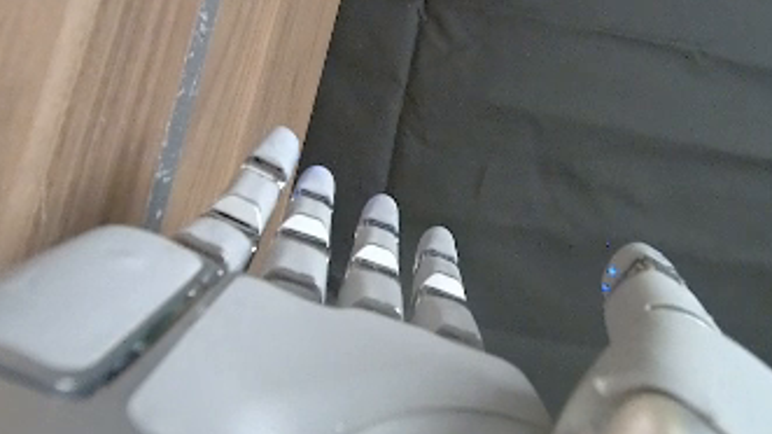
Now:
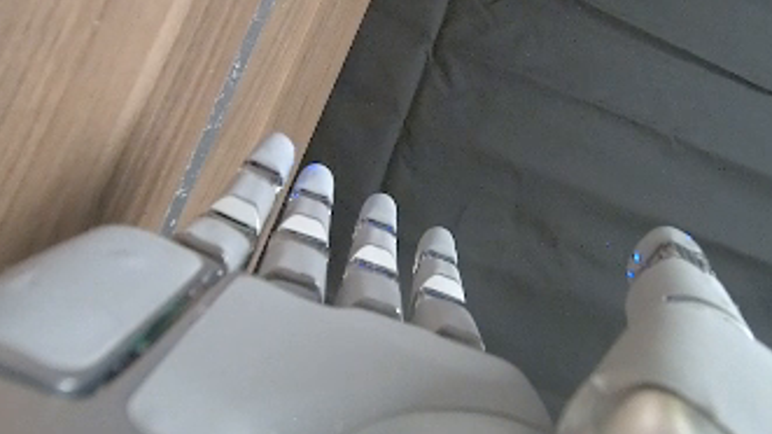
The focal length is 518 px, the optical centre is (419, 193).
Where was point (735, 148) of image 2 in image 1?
[767, 52]
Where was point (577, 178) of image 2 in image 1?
[600, 115]
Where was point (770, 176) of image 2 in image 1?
out of view
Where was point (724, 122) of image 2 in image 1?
[750, 26]
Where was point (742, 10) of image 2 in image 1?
out of view
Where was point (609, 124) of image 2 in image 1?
[627, 51]
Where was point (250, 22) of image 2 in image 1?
out of view
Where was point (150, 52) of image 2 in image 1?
out of view
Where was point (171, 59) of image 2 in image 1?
out of view
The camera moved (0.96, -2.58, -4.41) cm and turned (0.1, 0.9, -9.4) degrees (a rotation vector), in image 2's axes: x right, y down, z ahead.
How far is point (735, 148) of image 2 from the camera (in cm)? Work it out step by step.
In image 1: (767, 52)
Lens distortion: small, but non-square pixels can throw off triangulation
Depth ~ 56.7 cm
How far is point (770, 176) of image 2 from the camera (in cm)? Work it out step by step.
In image 1: out of view, so can't triangulate
Depth ~ 56.8 cm
